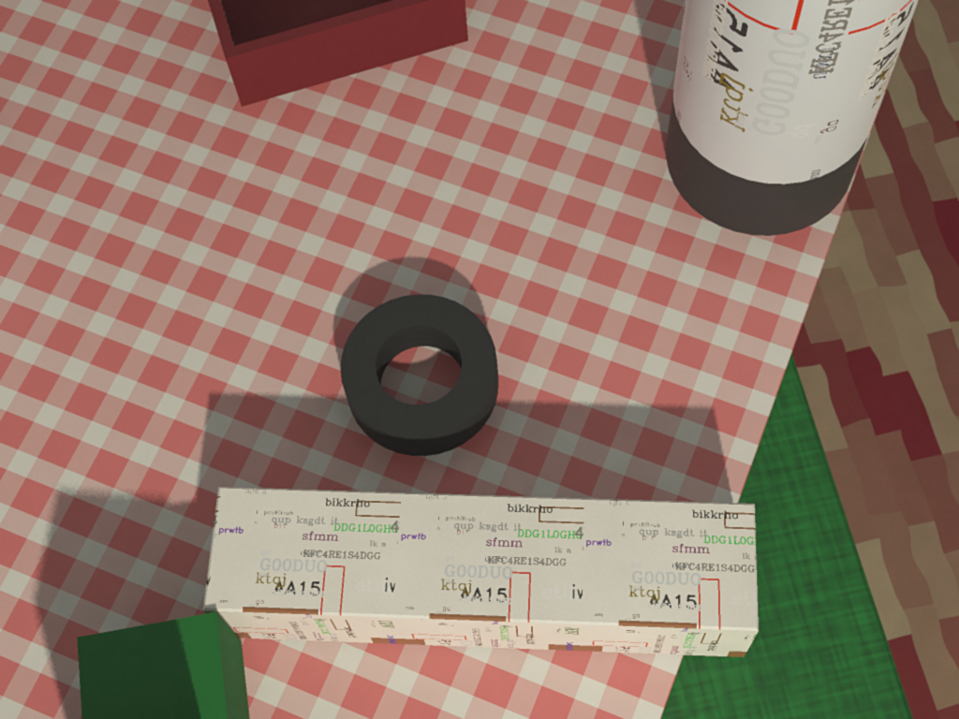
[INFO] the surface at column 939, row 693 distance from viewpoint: 135.2 cm
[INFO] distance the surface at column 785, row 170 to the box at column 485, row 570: 18.3 cm
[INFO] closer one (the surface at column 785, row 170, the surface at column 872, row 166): The surface at column 785, row 170
